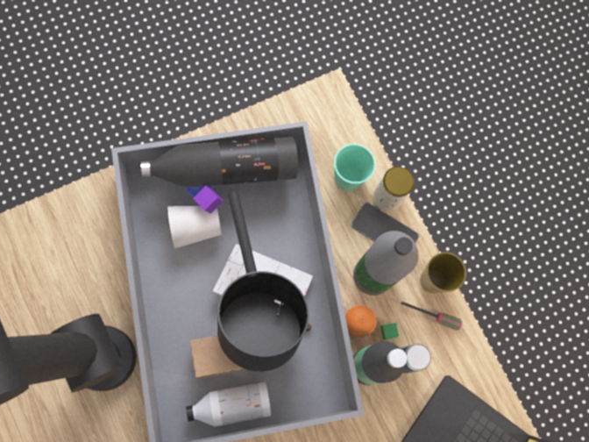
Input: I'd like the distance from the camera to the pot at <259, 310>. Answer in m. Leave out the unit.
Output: 1.46
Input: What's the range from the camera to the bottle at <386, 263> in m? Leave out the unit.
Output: 1.32
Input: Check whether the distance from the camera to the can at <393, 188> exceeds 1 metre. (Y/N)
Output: Y
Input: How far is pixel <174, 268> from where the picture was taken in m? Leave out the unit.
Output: 1.55
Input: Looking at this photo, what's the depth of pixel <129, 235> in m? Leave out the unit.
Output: 1.46
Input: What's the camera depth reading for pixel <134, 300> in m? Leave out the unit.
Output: 1.41
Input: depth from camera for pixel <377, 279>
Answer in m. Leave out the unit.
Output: 1.40
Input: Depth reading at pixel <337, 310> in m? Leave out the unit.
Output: 1.45
